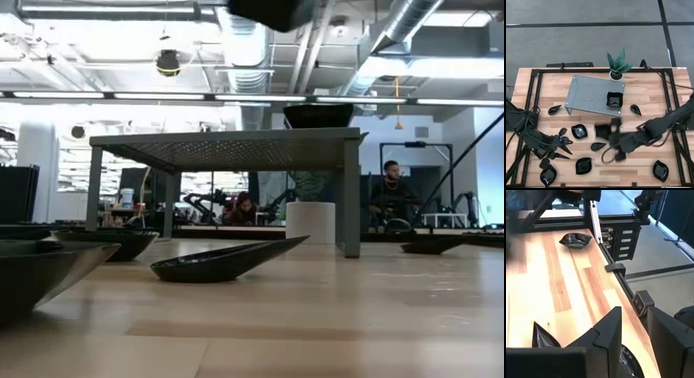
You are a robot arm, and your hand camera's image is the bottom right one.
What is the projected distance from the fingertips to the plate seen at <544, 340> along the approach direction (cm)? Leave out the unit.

16.6

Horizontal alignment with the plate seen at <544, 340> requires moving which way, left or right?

left

